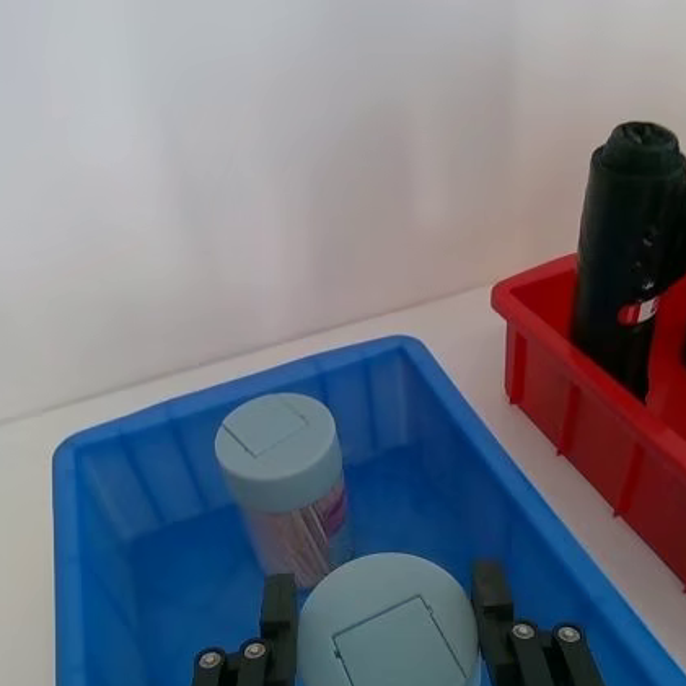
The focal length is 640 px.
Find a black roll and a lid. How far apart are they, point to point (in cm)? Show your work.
Black roll: pixel (642, 220), depth ≈ 25.3 cm
Lid: pixel (277, 448), depth ≈ 24.7 cm
Offset in the image plane ≈ 16.9 cm
Depth offset = 25.3 − 24.7 = 0.6 cm
Distance = √(offset in the image plane² + depth offset²) = √(16.9² + 0.6²) = 16.9 cm
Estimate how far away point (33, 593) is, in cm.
31.0
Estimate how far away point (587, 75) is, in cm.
40.4
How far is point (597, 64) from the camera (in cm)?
40.2
